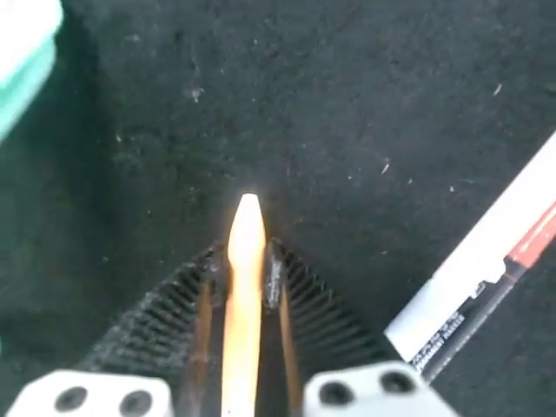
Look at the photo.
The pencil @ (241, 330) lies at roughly 5.1 in from the camera.
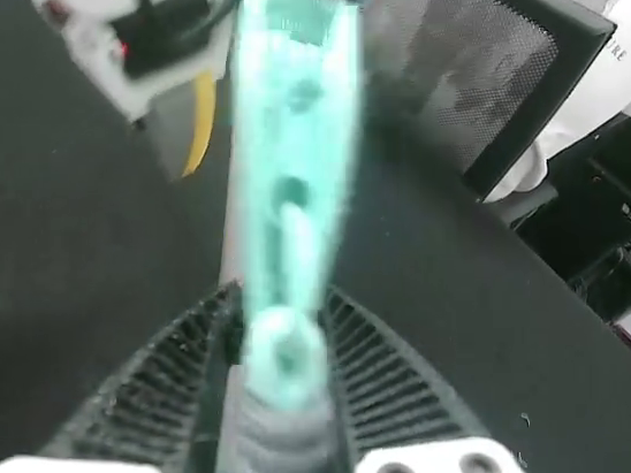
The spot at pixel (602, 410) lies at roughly 14.8 in from the camera.
